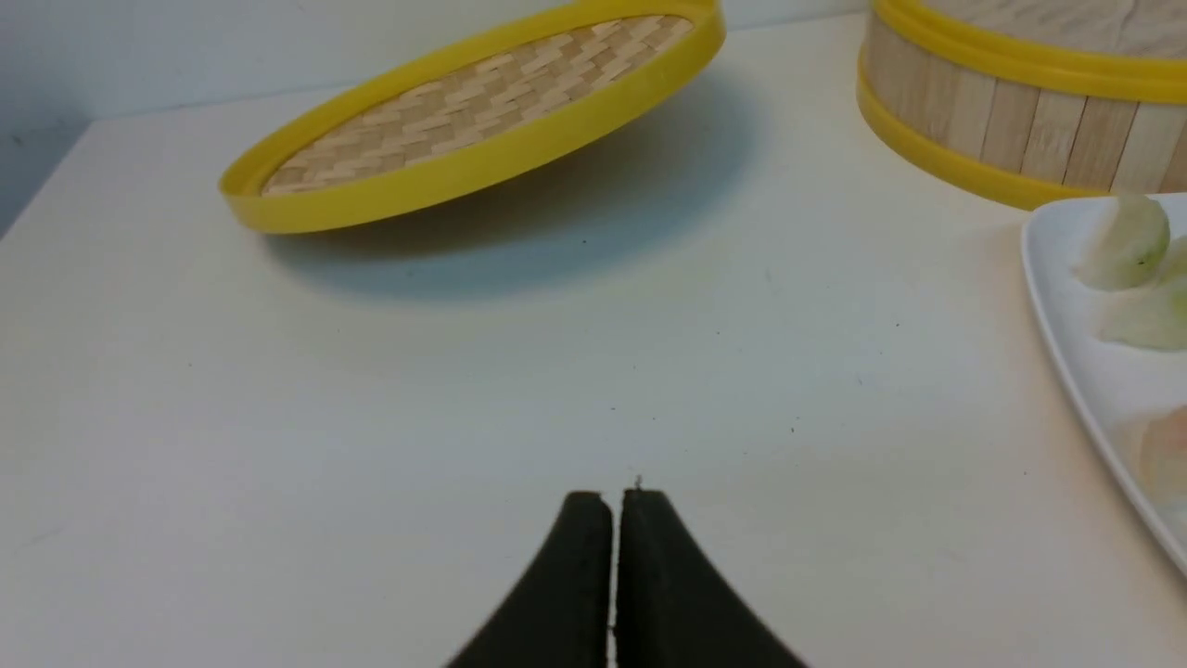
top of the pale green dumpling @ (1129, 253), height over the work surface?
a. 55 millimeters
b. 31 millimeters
b
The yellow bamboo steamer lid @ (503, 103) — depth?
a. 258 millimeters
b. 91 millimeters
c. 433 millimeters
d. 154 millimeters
c
